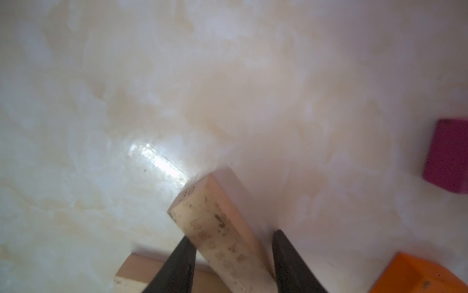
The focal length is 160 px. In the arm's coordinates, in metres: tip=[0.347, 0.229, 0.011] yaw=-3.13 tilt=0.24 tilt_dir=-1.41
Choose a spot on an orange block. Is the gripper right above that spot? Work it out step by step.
Orange block: pixel (412, 275)
Spot straight below the gripper: (233, 240)
Gap right in the picture ~ 0.092 m
Gap up in the picture ~ -0.007 m
Picture right, in the arm's axes = (cos(yaw), sin(yaw)) = (cos(-3.13), sin(-3.13)) = (-1.000, -0.012)
Picture up, in the arm's axes = (-sin(yaw), cos(yaw)) = (0.012, -1.000)
Move = gap right * picture right + gap up * picture up = 0.092 * (-1.000, -0.012) + (-0.007) * (0.012, -1.000) = (-0.092, 0.006) m
Goal = tip + move = (0.347, 0.229) + (-0.092, 0.006) = (0.255, 0.235) m
Length of the move = sqrt((-0.092)**2 + 0.006**2) = 0.092 m
Lined up (within 0.02 m)? 0.092 >= 0.02, so no
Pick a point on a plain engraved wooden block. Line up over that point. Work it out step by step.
Plain engraved wooden block: pixel (203, 212)
Spot straight below the gripper: (233, 240)
Gap right in the picture ~ -0.014 m
Gap up in the picture ~ 0.027 m
Picture right, in the arm's axes = (cos(yaw), sin(yaw)) = (cos(-3.13), sin(-3.13)) = (-1.000, -0.012)
Picture up, in the arm's axes = (-sin(yaw), cos(yaw)) = (0.012, -1.000)
Move = gap right * picture right + gap up * picture up = -0.014 * (-1.000, -0.012) + 0.027 * (0.012, -1.000) = (0.014, -0.027) m
Goal = tip + move = (0.347, 0.229) + (0.014, -0.027) = (0.361, 0.202) m
Length of the move = sqrt(0.014**2 + (-0.027)**2) = 0.030 m
Already lined up (within 0.02 m)? 0.030 >= 0.02, so no
